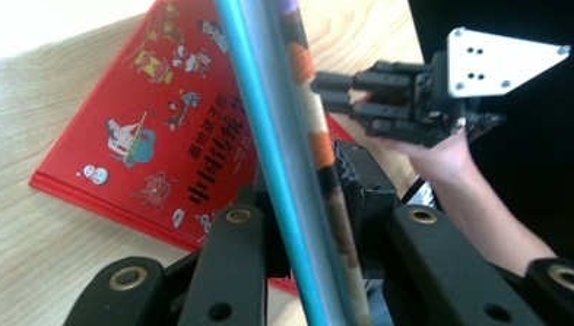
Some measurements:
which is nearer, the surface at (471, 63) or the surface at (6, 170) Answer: the surface at (6, 170)
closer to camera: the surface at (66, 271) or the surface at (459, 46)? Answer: the surface at (66, 271)
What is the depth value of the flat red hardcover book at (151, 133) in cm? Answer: 20.7 cm
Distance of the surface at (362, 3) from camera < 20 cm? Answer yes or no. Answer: no
